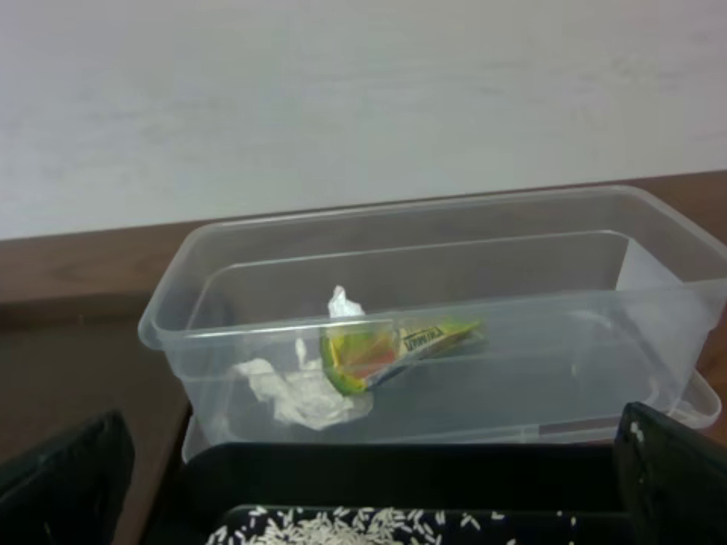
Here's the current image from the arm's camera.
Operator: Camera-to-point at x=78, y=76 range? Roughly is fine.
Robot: approx. 54 centimetres
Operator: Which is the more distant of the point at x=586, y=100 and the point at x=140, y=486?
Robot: the point at x=586, y=100
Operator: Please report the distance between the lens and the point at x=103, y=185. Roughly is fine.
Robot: approx. 60 centimetres
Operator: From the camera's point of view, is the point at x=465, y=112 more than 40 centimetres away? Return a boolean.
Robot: true
